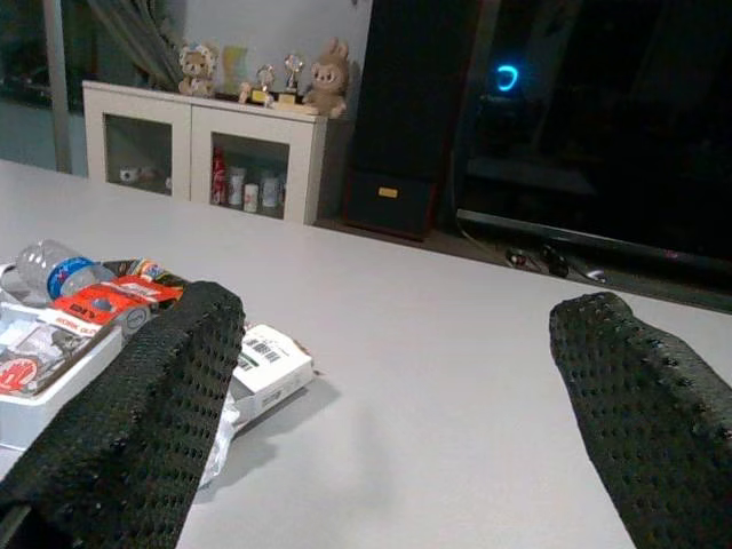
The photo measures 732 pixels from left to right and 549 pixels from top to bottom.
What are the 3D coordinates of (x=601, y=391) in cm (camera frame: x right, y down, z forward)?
(4.3, 2.3, 8.4)

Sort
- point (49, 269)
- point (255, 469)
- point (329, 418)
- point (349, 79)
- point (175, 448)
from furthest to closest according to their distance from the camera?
point (349, 79), point (49, 269), point (329, 418), point (255, 469), point (175, 448)

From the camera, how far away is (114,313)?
34.0 cm

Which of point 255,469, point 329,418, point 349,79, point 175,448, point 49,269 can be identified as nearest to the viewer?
point 175,448

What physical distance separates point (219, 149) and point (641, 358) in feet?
4.270

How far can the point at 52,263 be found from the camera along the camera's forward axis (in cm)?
40.2

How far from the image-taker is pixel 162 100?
1.216m

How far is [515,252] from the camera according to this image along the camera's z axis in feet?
3.870

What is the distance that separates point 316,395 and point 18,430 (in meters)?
0.184

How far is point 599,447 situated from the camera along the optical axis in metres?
0.084

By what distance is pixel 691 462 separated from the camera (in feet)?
0.204

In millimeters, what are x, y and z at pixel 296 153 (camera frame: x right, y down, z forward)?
(-173, -286, 1156)

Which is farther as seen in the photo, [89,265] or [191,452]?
[89,265]

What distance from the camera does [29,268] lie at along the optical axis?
0.407 metres

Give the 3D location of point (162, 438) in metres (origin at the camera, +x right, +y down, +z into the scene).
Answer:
(-0.029, 0.024, 0.065)

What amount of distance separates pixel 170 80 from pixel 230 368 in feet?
5.524

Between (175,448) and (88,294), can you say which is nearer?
(175,448)

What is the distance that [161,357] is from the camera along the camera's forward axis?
67 millimetres

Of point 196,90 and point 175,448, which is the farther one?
point 196,90

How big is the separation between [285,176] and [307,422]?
3.368 ft

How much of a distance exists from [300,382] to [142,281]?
0.611ft

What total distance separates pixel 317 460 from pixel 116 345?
16.8cm

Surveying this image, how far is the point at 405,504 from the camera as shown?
26.6 centimetres
